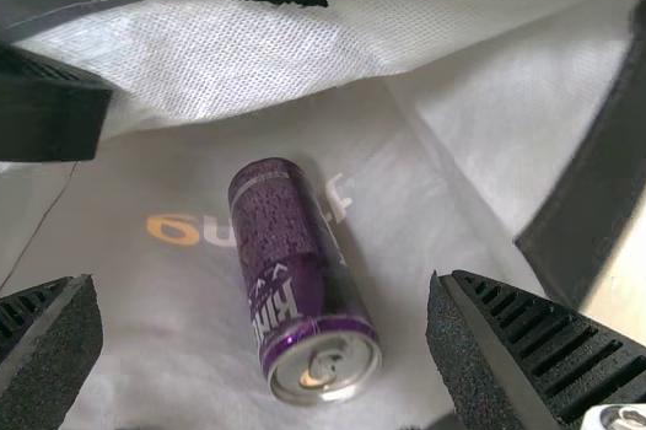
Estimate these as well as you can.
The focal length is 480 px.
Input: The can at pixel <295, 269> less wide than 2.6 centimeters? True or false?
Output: false
